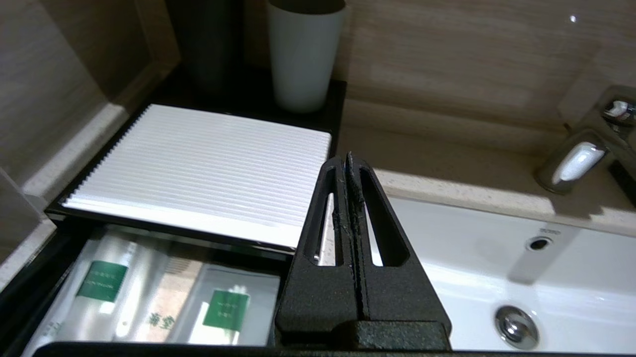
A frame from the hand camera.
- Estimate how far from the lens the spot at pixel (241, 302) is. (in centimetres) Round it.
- That's 25 cm.
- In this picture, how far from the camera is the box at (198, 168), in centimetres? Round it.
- 29 cm, roughly.
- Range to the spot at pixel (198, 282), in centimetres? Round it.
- It's about 26 cm away.
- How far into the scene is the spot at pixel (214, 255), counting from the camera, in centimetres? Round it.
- 28 cm.
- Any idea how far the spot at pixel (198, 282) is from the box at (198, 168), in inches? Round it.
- That's roughly 4 in.
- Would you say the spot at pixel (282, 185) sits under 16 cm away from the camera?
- no
